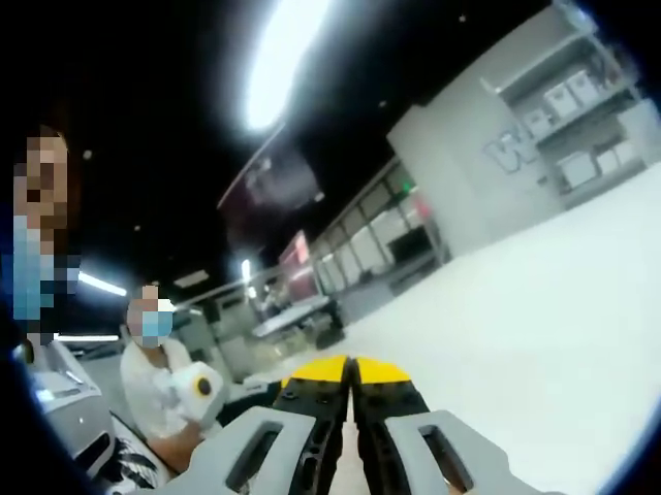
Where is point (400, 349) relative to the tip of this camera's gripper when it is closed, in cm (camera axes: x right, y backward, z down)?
(10.8, -29.6, 14.4)

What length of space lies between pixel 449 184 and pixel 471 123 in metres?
1.065

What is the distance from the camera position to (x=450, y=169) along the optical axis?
2.895 meters

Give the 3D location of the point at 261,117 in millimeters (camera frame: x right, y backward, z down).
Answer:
(-864, -1829, -1462)

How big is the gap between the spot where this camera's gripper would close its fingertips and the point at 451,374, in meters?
0.211

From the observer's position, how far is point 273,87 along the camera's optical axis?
1470mm

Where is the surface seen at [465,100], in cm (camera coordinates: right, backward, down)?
(177.4, -220.7, -228.1)

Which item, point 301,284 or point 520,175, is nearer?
point 301,284

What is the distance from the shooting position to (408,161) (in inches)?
136.45

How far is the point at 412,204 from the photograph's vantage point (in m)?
3.700

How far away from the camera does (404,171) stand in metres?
3.648

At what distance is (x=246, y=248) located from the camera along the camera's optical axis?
0.864m

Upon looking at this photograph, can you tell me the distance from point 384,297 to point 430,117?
2.879 meters

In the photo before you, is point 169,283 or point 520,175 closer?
point 520,175

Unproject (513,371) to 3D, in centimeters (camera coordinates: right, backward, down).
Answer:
(19.7, -16.8, 13.5)

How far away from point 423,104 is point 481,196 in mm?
1749

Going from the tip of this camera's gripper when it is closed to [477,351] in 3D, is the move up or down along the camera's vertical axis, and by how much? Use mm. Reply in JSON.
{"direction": "down", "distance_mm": 88}

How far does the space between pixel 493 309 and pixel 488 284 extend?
0.592ft

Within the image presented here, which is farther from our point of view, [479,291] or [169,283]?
[169,283]

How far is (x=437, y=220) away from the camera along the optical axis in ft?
11.035

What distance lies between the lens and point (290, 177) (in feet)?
2.286

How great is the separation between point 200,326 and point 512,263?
4461 millimetres

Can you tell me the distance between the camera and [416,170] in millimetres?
3395

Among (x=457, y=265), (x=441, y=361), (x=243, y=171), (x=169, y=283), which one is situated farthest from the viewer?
(x=169, y=283)

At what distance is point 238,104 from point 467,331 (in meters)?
2.410

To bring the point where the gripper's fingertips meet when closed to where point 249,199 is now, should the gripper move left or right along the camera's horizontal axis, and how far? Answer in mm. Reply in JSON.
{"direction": "left", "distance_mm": 398}

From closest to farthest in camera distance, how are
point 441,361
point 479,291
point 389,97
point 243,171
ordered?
1. point 441,361
2. point 479,291
3. point 243,171
4. point 389,97
